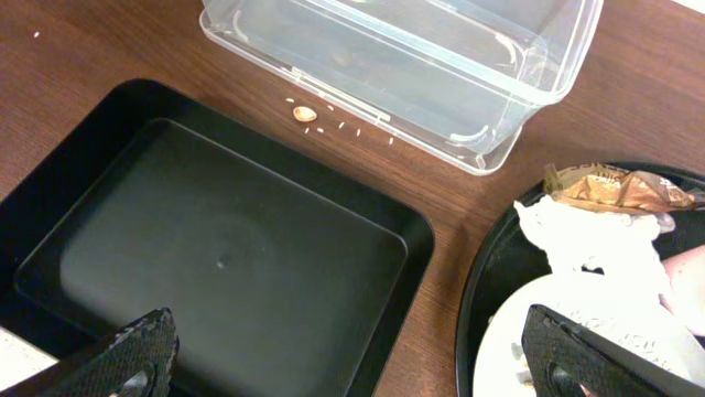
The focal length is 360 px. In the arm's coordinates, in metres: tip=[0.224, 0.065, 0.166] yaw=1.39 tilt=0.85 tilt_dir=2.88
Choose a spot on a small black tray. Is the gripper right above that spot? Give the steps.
Small black tray: pixel (510, 264)
Where the gripper would land: (329, 340)
Offset right in the picture ≈ 0.145 m
Offset up in the picture ≈ 0.059 m
Picture right, in the arm's axes = (cos(yaw), sin(yaw)) = (cos(1.39), sin(1.39)) = (0.180, 0.984)
Picture up, in the arm's axes = (-sin(yaw), cos(yaw)) = (-0.984, 0.180)
Move = offset right × picture right + offset up × picture up = 0.145 × (0.180, 0.984) + 0.059 × (-0.984, 0.180) = (-0.032, 0.153) m
Target = tip + move = (0.224, 0.065) + (-0.032, 0.153) = (0.192, 0.218) m
Distance to move = √((-0.032)² + 0.153²) = 0.156 m
Lined up (within 0.02 m)? 0.156 ≥ 0.02, so no
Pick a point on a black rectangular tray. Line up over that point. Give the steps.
Black rectangular tray: pixel (174, 214)
Where the gripper would land: (329, 340)
Offset right in the picture ≈ -0.125 m
Offset up in the picture ≈ 0.090 m
Picture right, in the arm's axes = (cos(yaw), sin(yaw)) = (cos(1.39), sin(1.39)) = (0.180, 0.984)
Picture up, in the arm's axes = (-sin(yaw), cos(yaw)) = (-0.984, 0.180)
Move = offset right × picture right + offset up × picture up = -0.125 × (0.180, 0.984) + 0.090 × (-0.984, 0.180) = (-0.111, -0.107) m
Target = tip + move = (0.224, 0.065) + (-0.111, -0.107) = (0.113, -0.042) m
Distance to move = √((-0.111)² + (-0.107)²) = 0.154 m
Lined up to begin with (within 0.02 m)? 0.154 ≥ 0.02, so no
